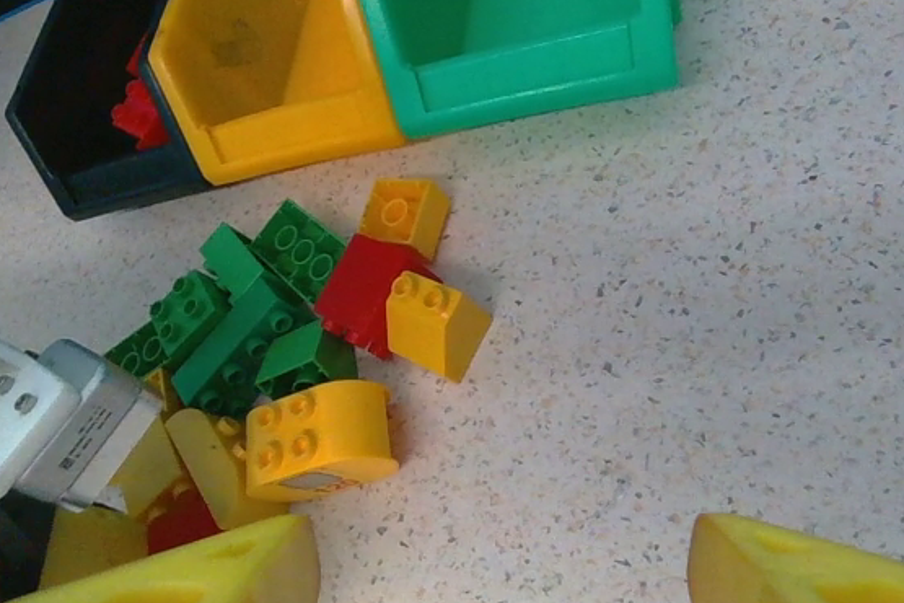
### Along the horizontal axis, is the end effector right of the green lego at (292, 243)?
yes

### Would you say the yellow bin at (264, 67) or the red lego at (351, 305) is closer to the gripper's fingertips?
the red lego

### If the yellow bin at (264, 67) were slid to the green lego at (292, 243), which way would it move in the image, down or up?
down

### Moving 10 cm along the pointing direction, do the gripper's fingertips undershoot the green lego at (292, 243)?
yes

